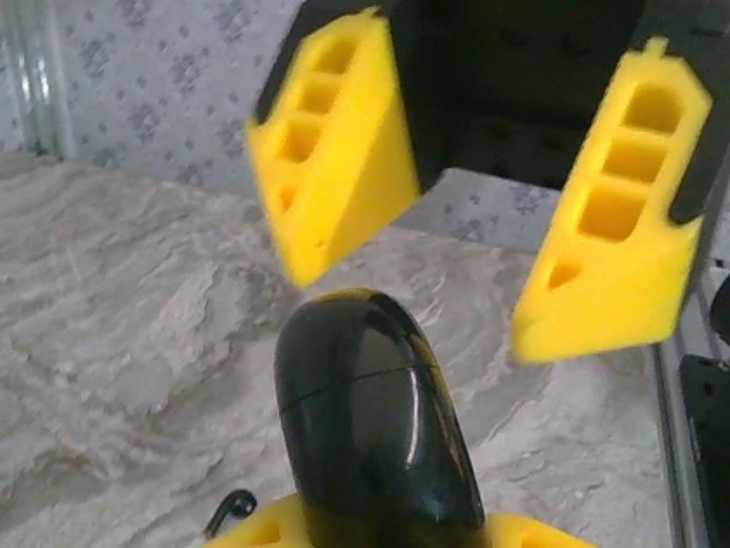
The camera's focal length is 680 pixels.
Which is nearer in depth, the spot at [205, 287] or the spot at [273, 496]?
The spot at [273, 496] is closer to the camera.

Give the depth of the spot at [91, 323] relative to the camera.
That's 52.3 cm.

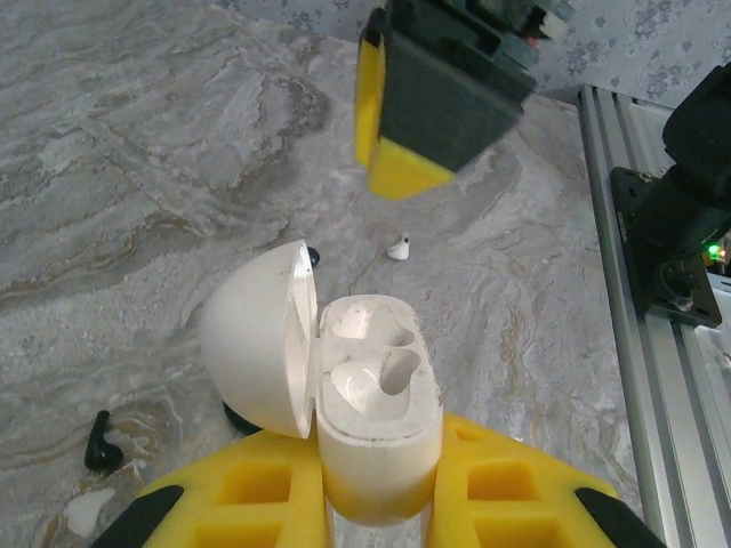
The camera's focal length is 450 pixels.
Which is nearer in depth, the spot at [631, 71] or the spot at [417, 183]?
The spot at [417, 183] is closer to the camera.

Give the depth of the spot at [15, 183] relative to the camera.
That's 33.9 cm.

